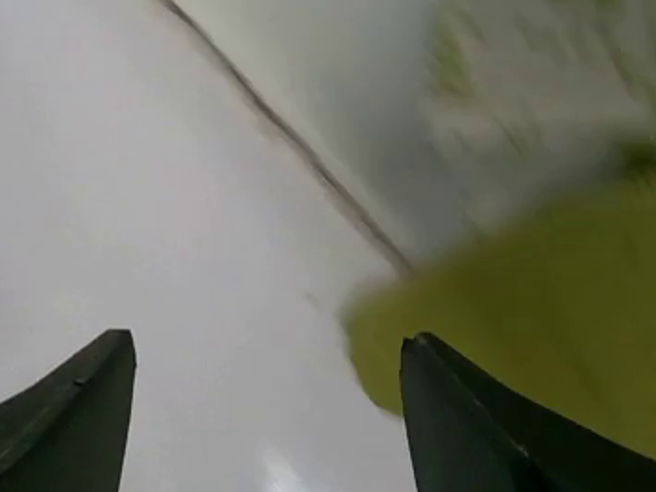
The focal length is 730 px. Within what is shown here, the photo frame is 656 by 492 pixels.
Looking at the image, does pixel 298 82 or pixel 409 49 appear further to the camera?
pixel 298 82

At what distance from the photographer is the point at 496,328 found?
23.0cm

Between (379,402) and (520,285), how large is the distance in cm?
7.2

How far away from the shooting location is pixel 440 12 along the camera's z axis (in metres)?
0.203

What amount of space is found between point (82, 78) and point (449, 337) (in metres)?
0.196

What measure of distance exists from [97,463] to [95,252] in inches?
10.67

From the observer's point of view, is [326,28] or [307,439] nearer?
[326,28]

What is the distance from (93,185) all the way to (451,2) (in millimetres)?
211

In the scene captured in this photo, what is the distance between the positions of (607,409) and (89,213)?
253 millimetres

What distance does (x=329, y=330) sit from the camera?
28.6cm

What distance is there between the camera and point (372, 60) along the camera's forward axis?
22.7 centimetres

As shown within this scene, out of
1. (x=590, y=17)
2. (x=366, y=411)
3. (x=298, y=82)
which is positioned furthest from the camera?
(x=366, y=411)

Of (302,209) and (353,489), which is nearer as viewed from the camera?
(302,209)

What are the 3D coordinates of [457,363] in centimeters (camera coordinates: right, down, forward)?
(2.1, 1.9, 12.2)

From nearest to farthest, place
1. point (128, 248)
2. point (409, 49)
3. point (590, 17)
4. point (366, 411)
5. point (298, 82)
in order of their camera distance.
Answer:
point (590, 17)
point (409, 49)
point (298, 82)
point (366, 411)
point (128, 248)

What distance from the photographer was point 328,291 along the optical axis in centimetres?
27.7

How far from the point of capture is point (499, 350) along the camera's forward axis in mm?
231

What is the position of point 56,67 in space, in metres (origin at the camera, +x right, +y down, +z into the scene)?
(-0.124, -0.082, 0.324)

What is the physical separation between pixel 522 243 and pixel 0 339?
410mm

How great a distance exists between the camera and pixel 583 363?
214 millimetres

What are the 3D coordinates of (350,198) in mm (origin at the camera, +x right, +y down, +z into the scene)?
(7, -17, 257)

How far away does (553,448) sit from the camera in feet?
0.285

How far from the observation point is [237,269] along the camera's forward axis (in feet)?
0.999
